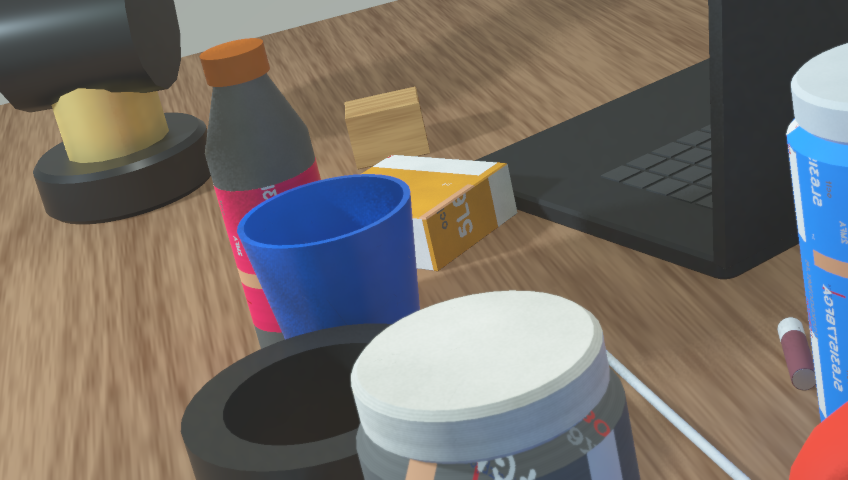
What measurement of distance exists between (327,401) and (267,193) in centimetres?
11.2

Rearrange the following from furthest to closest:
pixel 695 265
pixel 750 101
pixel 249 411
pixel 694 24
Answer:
pixel 694 24, pixel 695 265, pixel 750 101, pixel 249 411

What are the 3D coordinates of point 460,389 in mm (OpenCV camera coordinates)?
(9, 36, 344)

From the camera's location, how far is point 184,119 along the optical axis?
99.1cm

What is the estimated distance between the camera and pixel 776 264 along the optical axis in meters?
0.68

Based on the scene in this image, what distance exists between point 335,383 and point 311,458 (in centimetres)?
8.9

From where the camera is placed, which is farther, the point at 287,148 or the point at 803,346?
the point at 287,148

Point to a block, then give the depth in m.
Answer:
[386, 127], 0.916 m

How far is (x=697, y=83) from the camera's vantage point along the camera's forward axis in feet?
2.96

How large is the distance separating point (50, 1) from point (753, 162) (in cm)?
47.3

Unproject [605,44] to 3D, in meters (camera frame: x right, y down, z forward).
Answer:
(0.135, -0.145, 1.065)

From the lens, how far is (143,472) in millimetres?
624

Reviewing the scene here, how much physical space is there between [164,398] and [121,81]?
29.9 centimetres

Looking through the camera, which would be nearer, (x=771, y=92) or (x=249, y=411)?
(x=249, y=411)

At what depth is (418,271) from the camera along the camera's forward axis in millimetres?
759

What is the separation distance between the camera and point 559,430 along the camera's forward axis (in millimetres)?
341

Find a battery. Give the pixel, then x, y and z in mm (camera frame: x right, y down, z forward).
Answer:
(797,354), at (151, 46, 578)

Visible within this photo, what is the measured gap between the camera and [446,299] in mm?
720

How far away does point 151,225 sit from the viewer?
0.91 m
